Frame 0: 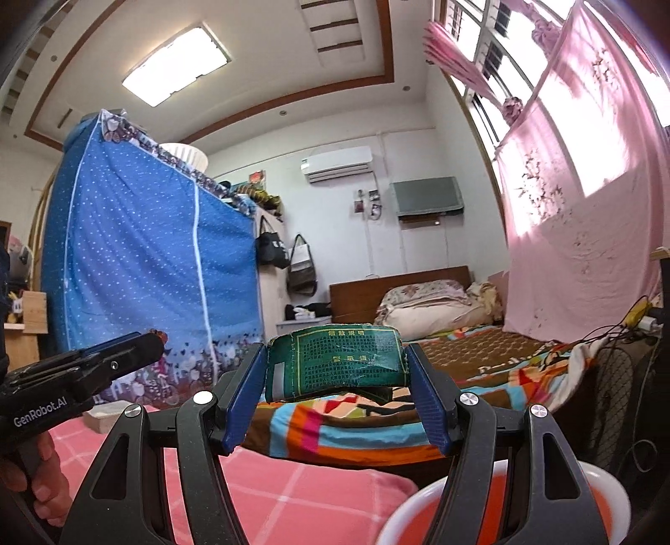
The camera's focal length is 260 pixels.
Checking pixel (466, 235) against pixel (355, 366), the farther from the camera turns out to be pixel (466, 235).
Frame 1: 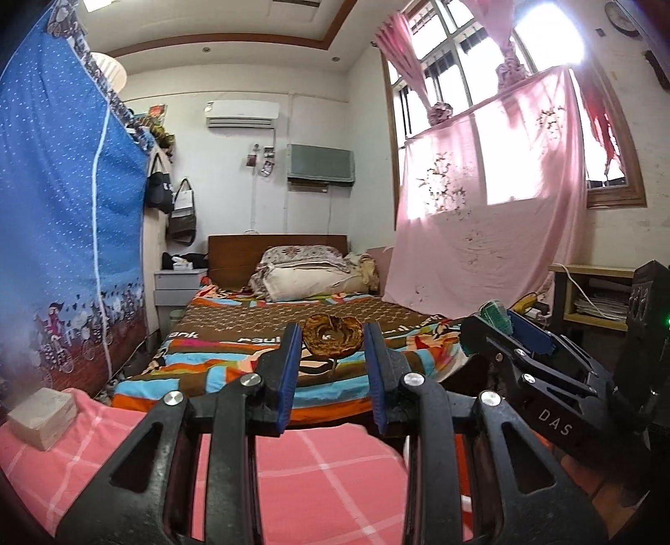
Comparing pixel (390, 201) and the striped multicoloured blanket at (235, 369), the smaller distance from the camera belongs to the striped multicoloured blanket at (235, 369).
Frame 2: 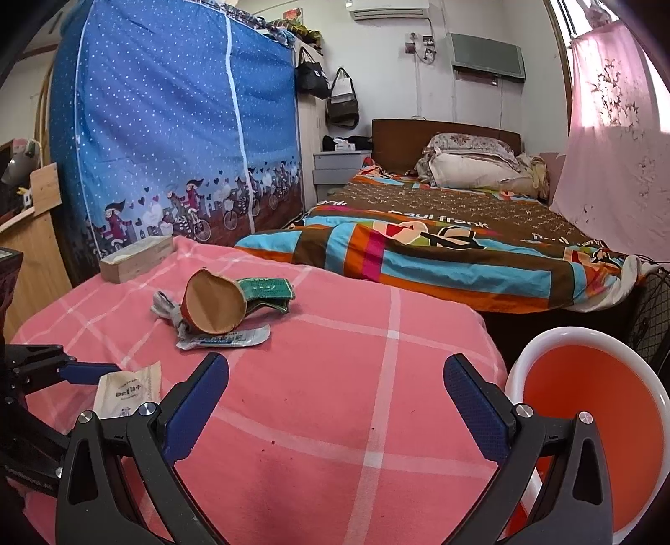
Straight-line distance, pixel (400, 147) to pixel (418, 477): 7.8 feet.
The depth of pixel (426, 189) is 4.9 feet.
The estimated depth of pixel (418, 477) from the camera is 0.3 feet.
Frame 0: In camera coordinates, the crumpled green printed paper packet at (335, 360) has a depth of 0.3 feet.
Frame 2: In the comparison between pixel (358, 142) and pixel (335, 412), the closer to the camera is pixel (335, 412).
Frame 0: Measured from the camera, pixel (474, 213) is 6.8 feet away.
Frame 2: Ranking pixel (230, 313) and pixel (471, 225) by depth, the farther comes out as pixel (471, 225).
